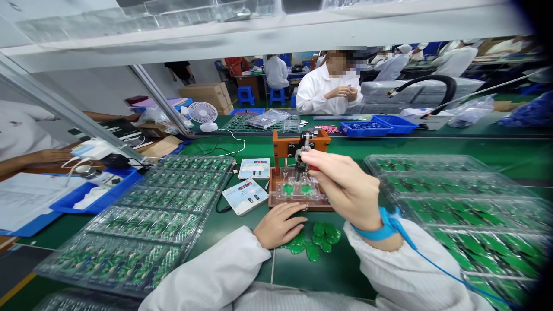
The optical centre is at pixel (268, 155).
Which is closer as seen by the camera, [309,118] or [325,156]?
[325,156]

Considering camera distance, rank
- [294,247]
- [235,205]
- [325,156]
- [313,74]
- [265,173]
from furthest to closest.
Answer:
[313,74] → [265,173] → [235,205] → [294,247] → [325,156]

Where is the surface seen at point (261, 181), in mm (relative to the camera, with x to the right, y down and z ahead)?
(-27, 136, 540)

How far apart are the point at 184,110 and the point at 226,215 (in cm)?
102.8

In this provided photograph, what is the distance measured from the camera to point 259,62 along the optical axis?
10.769 feet

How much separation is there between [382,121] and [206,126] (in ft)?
3.439

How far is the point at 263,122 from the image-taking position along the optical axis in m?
0.849

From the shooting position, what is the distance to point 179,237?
0.366 m

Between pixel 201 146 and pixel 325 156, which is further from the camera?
pixel 201 146

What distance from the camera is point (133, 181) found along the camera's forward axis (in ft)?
1.740

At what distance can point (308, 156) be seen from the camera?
0.529ft

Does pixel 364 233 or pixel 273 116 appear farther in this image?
pixel 273 116

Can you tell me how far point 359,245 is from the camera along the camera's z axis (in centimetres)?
19.0

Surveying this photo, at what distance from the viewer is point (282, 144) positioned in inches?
11.81

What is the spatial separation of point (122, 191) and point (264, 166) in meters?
0.539

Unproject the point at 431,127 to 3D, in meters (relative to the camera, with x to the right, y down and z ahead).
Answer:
(0.895, -0.207, 0.741)

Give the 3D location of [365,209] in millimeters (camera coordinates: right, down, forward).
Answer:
(112, 83, 156)

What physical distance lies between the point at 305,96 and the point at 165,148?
100.9cm

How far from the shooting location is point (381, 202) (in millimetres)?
441

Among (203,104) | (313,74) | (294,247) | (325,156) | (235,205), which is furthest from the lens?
(313,74)

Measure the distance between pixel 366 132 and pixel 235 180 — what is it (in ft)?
2.309

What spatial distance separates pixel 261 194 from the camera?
1.428 ft

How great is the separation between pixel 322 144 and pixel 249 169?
1.047 ft
